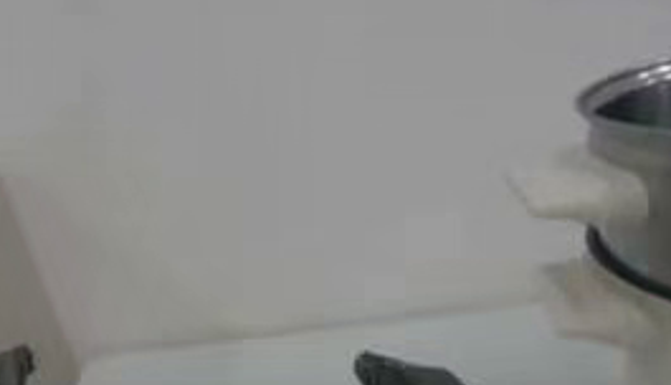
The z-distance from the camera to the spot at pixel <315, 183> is seven hundred thirty-nine millimetres.
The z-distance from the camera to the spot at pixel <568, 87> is seven hundred twenty-eight millimetres.
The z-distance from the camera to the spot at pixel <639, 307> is three hundred eighty-seven millimetres.
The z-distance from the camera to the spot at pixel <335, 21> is seven hundred sixteen millimetres.
